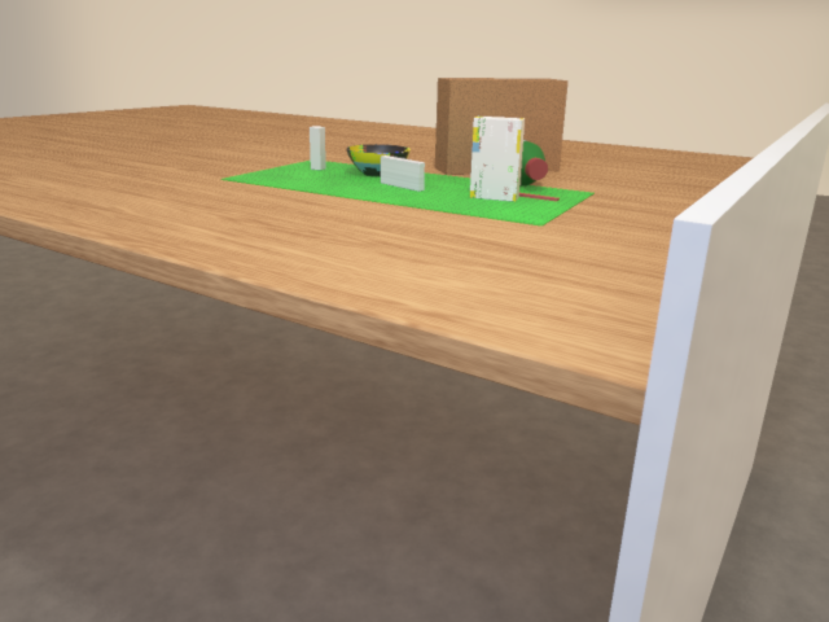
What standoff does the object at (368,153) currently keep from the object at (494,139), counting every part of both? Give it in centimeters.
15 cm
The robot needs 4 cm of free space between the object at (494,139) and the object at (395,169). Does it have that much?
Yep
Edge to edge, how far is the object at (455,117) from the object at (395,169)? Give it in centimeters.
13 cm
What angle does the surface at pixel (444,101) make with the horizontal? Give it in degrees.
90°
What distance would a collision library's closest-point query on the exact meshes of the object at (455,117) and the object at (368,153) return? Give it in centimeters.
6 cm
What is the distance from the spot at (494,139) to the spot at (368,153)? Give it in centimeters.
22 cm
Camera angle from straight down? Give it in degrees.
69°
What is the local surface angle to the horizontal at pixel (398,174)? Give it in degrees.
90°
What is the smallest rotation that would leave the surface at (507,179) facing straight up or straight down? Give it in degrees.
90°
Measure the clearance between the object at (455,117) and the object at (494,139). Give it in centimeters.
17 cm
